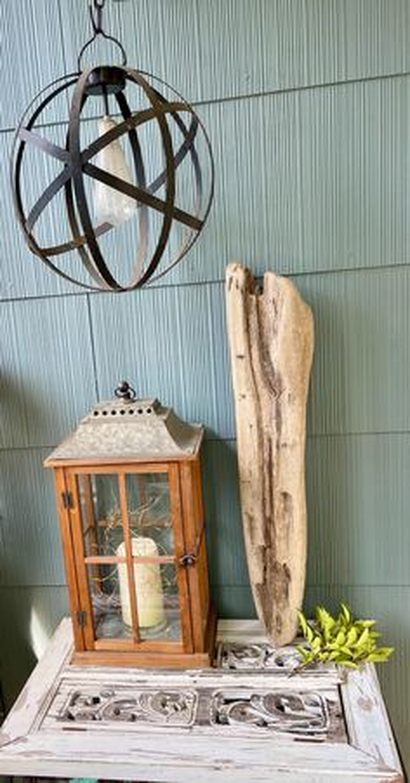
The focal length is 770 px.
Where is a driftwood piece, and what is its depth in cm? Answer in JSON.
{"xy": [271, 438], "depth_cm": 128.9}
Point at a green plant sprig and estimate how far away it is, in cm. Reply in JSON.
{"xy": [341, 639], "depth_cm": 129.8}
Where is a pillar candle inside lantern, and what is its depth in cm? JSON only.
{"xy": [143, 585], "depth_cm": 127.7}
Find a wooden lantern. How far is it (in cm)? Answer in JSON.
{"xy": [136, 535], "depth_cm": 126.8}
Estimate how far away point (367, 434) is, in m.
1.37
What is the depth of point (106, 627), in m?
1.32
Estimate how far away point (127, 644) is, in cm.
129.2
